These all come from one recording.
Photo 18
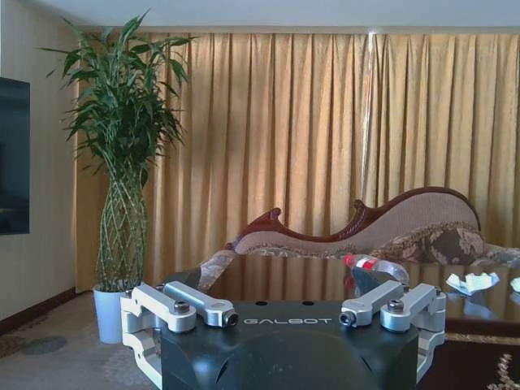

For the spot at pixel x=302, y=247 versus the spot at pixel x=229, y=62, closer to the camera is the spot at pixel x=302, y=247.
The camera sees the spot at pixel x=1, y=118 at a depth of 1.87 meters.
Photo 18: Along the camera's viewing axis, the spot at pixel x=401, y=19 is 2.33 meters out.
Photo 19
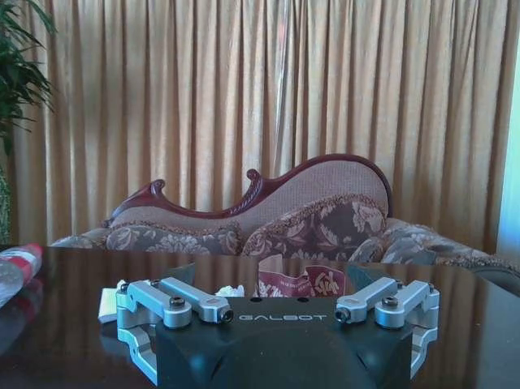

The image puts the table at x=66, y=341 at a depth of 0.36 meters.
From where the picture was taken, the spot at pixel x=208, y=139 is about 2.36 meters away.
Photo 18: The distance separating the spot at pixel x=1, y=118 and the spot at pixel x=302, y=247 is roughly 1.97 meters.
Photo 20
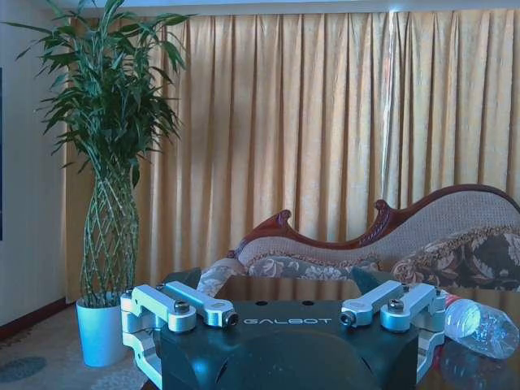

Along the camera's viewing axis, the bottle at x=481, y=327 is 0.41 meters out.
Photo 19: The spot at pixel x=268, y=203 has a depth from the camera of 1.85 meters.
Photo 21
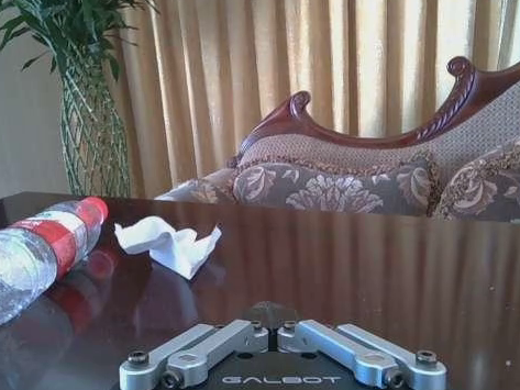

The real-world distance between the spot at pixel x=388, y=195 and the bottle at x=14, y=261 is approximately 1.24 meters.
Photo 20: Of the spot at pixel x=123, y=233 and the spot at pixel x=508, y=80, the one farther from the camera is the spot at pixel x=508, y=80.
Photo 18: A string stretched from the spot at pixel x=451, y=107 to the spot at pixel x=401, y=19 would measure 0.86 meters.
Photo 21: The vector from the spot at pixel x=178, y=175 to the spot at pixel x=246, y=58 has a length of 0.82 meters.
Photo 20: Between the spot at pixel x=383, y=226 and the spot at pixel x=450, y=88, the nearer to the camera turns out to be the spot at pixel x=383, y=226.
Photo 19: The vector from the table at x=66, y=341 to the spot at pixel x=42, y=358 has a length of 0.03 meters.
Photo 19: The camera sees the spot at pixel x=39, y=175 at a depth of 2.45 meters.
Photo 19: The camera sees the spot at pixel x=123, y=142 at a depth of 2.43 meters.
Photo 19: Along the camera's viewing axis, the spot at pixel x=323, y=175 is 1.81 meters out.
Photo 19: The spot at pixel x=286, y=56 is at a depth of 2.29 meters.
